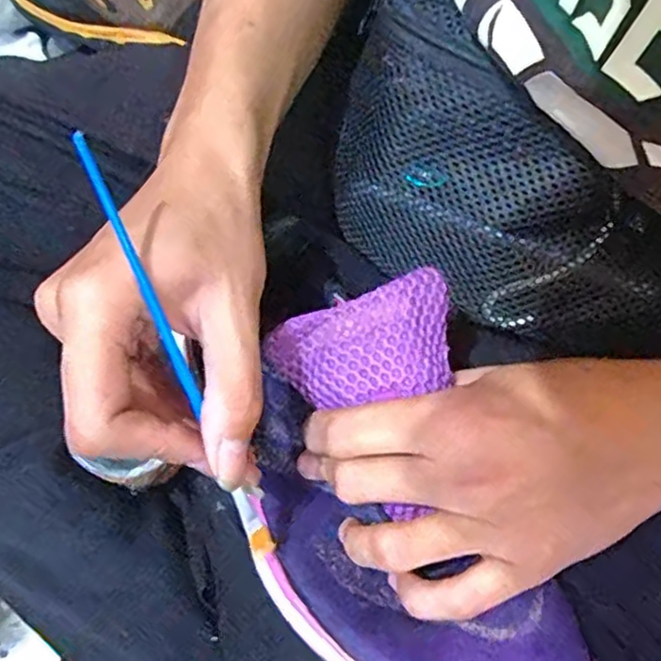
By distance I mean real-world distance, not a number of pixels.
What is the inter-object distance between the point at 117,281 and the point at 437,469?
0.13 meters

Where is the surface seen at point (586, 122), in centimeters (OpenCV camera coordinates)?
(9.2, -7.4, 22.8)

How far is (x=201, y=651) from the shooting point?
29.9cm

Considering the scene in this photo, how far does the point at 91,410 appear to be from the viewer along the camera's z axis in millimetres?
201

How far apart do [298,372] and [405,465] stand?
0.205ft

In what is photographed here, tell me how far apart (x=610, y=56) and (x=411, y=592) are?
19.9 cm

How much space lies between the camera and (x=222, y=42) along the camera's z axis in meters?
0.27

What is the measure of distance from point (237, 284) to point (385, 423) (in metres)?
0.07

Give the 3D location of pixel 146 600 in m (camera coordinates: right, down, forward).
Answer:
(-0.088, 0.129, 0.305)

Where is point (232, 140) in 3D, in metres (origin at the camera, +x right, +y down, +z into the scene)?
(-0.039, -0.075, 0.251)

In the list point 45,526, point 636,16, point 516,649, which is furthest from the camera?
point 45,526

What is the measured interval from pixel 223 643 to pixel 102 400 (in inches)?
6.25

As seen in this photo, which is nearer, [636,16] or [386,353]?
[636,16]

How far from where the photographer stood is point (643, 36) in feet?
0.63

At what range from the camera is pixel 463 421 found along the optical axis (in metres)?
0.23

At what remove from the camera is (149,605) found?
304 mm

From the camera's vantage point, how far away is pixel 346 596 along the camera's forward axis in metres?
0.25

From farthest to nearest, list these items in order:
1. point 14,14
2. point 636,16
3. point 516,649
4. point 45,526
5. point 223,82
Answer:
1. point 14,14
2. point 45,526
3. point 223,82
4. point 516,649
5. point 636,16

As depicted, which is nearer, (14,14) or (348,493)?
(348,493)

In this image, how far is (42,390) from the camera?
1.028ft

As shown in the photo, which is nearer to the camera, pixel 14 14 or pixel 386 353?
pixel 386 353

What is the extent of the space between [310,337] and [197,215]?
0.07 metres

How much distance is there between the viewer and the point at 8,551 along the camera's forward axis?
0.31 metres
